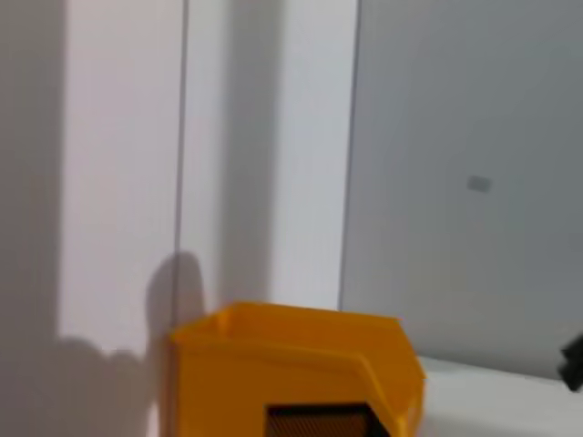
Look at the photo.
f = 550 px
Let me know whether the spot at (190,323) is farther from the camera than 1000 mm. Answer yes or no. No
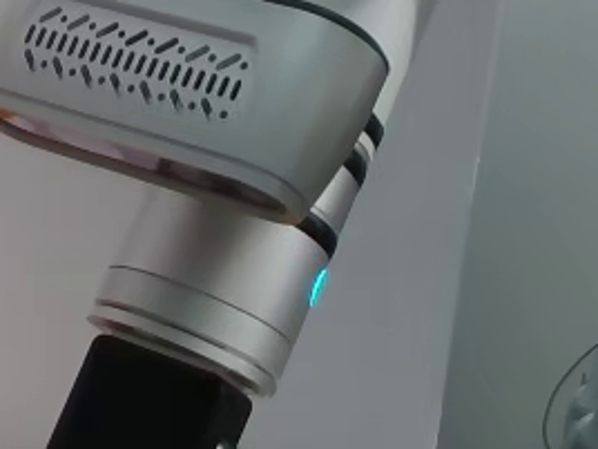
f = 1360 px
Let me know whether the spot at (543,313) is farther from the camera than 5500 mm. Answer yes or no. No
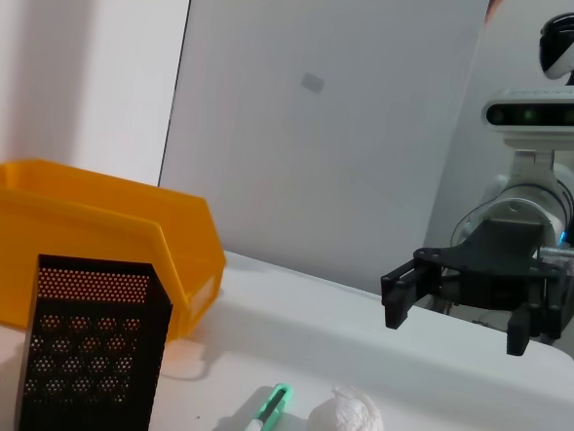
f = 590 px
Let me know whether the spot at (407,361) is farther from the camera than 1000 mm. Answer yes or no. No
